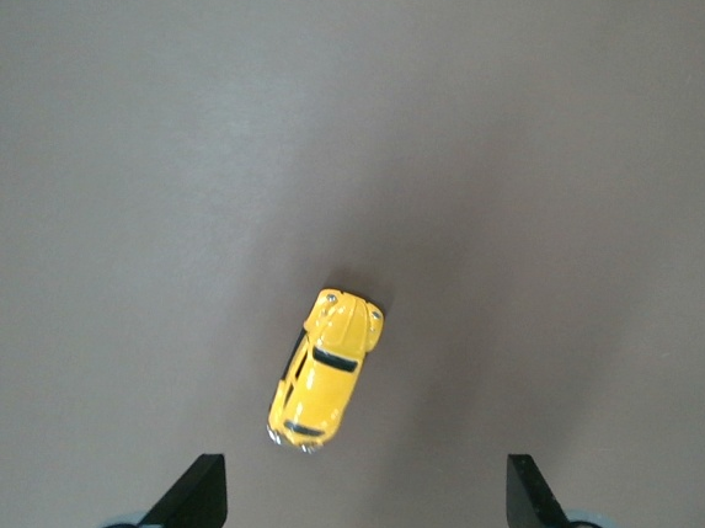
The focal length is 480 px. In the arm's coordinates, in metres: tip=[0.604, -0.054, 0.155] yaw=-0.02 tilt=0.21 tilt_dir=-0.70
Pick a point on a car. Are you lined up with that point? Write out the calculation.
Car: at (324, 368)
Where the gripper would land: (344, 333)
Error right in the picture ≈ -0.014 m
Error up in the picture ≈ -0.019 m
Picture right, in the arm's axes = (cos(yaw), sin(yaw)) = (cos(-0.02), sin(-0.02)) = (1.000, -0.020)
Picture up, in the arm's axes = (-sin(yaw), cos(yaw)) = (0.020, 1.000)
Move = error right · picture right + error up · picture up = -0.014 · (1.000, -0.020) + (-0.019) · (0.020, 1.000) = (-0.014, -0.019) m
New position = tip + move = (0.604, -0.054) + (-0.014, -0.019) = (0.590, -0.073) m
Length of the move = √((-0.014)² + (-0.019)²) = 0.024 m
Lined up (within 0.02 m)? 0.024 ≥ 0.02, so no
